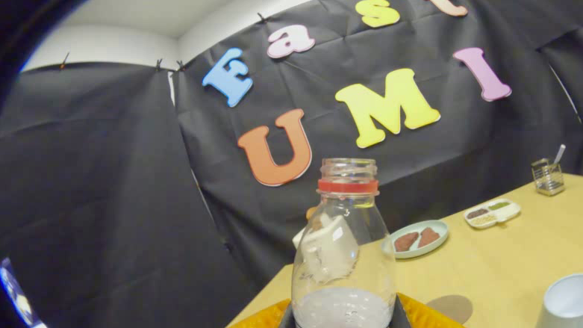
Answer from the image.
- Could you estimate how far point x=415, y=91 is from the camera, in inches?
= 33.8
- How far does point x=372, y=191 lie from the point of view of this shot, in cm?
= 10.8
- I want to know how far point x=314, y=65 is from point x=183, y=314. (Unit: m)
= 1.280
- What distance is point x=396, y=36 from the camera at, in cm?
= 91.3
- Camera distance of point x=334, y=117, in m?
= 0.954
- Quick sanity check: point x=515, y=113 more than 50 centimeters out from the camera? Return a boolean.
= True
